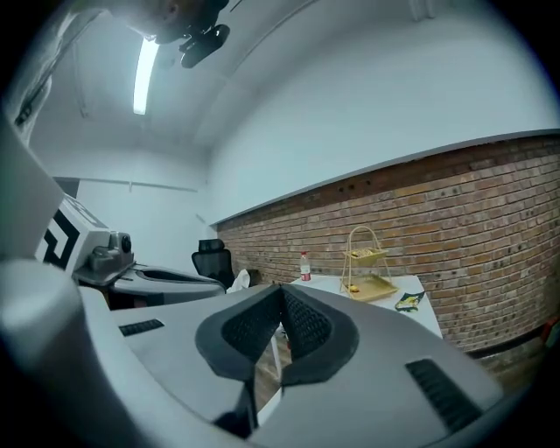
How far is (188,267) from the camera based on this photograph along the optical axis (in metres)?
2.01

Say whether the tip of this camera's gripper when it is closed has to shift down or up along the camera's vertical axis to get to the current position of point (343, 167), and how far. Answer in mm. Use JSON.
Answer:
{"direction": "up", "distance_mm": 401}

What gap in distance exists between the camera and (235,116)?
179.7 centimetres

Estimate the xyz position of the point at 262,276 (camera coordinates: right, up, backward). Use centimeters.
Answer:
(-21.2, -63.2, -149.5)

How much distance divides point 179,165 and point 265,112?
78.34 inches

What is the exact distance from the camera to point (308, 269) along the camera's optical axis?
0.84 m

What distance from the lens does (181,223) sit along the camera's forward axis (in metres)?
2.06

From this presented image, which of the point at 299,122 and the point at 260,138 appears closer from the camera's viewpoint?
the point at 299,122

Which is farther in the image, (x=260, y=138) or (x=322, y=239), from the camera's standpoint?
(x=260, y=138)

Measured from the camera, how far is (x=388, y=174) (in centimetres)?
67.5

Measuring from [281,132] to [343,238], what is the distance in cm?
108.3

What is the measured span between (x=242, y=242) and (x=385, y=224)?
5.359 ft

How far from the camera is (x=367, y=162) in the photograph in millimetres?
657

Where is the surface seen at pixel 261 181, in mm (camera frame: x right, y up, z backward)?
(-199, 414, -1303)

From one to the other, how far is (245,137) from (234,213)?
101.8 centimetres

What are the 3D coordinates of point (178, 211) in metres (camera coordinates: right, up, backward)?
(-1.840, 0.202, -2.055)

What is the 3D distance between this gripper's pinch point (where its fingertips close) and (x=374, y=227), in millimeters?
884

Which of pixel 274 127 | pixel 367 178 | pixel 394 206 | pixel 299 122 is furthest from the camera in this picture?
pixel 274 127

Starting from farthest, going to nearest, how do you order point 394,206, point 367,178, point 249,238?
point 249,238
point 367,178
point 394,206

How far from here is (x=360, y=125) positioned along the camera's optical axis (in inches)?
25.81

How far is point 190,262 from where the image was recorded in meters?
2.05

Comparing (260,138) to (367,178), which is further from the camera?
(260,138)

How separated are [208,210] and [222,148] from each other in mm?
1177

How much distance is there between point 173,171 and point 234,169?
1460 millimetres

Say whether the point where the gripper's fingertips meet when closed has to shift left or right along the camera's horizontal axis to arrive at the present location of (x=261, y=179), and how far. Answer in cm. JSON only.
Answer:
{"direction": "left", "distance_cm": 19.4}

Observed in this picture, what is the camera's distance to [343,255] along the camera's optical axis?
0.89 meters

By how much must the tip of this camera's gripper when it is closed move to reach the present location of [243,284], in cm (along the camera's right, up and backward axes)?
(-43.6, -69.0, -136.1)
